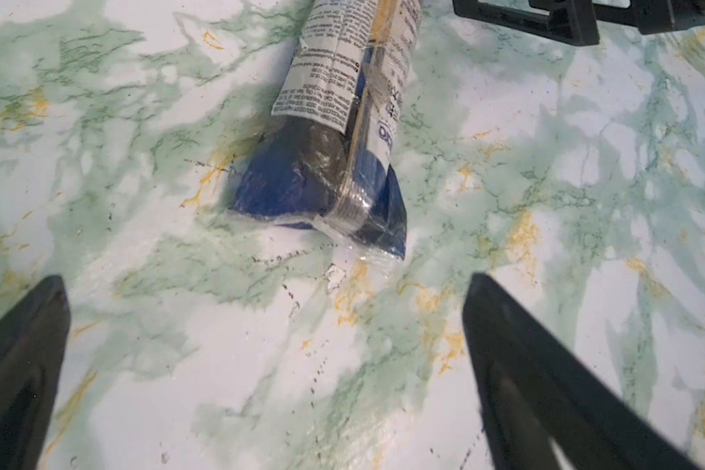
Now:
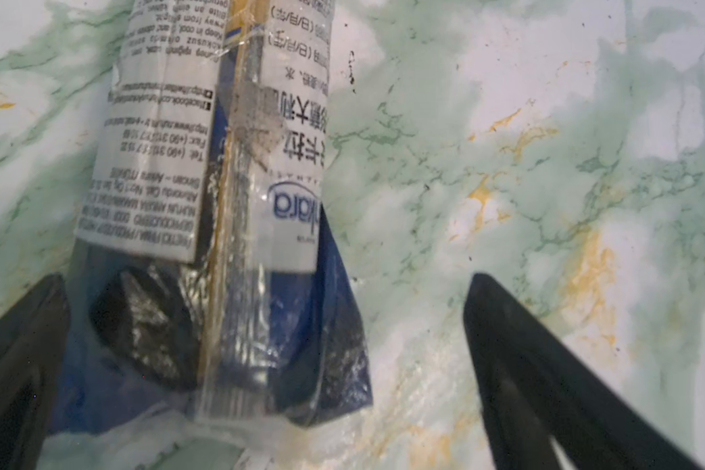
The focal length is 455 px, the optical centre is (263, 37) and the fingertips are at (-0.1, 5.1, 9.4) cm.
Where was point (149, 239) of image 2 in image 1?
[325, 118]
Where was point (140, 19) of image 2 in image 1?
[321, 19]
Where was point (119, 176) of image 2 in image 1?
[309, 87]
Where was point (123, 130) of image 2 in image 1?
[311, 68]
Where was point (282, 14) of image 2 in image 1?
[393, 42]
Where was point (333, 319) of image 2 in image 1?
[393, 204]
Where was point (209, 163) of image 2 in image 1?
[355, 96]
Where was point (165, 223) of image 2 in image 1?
[334, 113]
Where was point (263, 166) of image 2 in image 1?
[377, 109]
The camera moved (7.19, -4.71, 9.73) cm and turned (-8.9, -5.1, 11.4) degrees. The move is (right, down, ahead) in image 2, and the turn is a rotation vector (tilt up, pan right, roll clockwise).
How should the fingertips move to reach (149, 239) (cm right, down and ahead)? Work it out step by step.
Same point in image 1: (325, 118)
Lens distortion: small
Corrected for the turn = (325, 118) rotated by (8.9, 5.1, -11.4) degrees = (374, 30)
Disparity in x = 374 - 149 = 225 px
Pixels from centre = 374 - 263 = 111 px
Depth = (focal length * move right - pixels from centre * move ahead) / disparity = (455 * 7.19 - 111 * 9.73) / 225 = (3271.45 - 1080.03) / 225 = 2191.42 / 225 = 9.7 cm
Right of the camera ≈ -2.5 cm
Down from the camera ≈ 4.1 cm
Offset = (right, down, depth) - fingertips = (-2.5, 4.1, 9.7) - (-0.1, 5.1, 9.4) = (-2.4, -1.0, 0.3) cm
Would the fingertips close on that exact spot? maybe
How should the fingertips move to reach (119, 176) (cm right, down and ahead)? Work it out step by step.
Same point in image 1: (309, 87)
Lens distortion: small
Corrected for the turn = (309, 87) rotated by (8.9, 5.1, -11.4) degrees = (352, 2)
Disparity in x = 352 - 119 = 233 px
Pixels from centre = 352 - 263 = 89 px
Depth = (focal length * move right - pixels from centre * move ahead) / disparity = (455 * 7.19 - 89 * 9.73) / 233 = (3271.45 - 865.97) / 233 = 2405.48 / 233 = 10.3 cm
Right of the camera ≈ -3.3 cm
Down from the camera ≈ 3.0 cm
Offset = (right, down, depth) - fingertips = (-3.3, 3.0, 10.3) - (-0.1, 5.1, 9.4) = (-3.2, -2.1, 0.9) cm
Would the fingertips close on that exact spot? no
